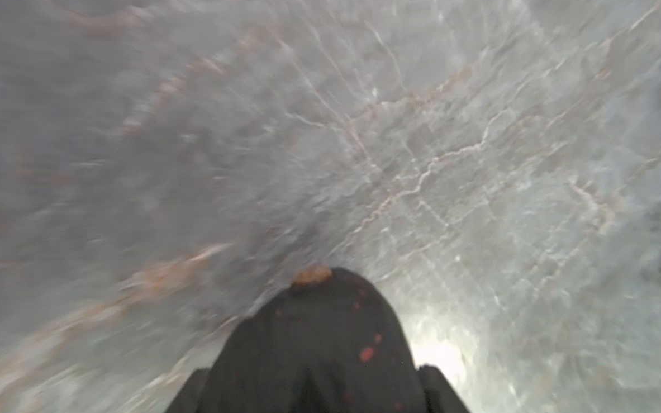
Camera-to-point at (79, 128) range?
About 0.121 m.
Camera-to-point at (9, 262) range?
About 0.121 m.
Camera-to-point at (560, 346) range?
About 0.149 m.
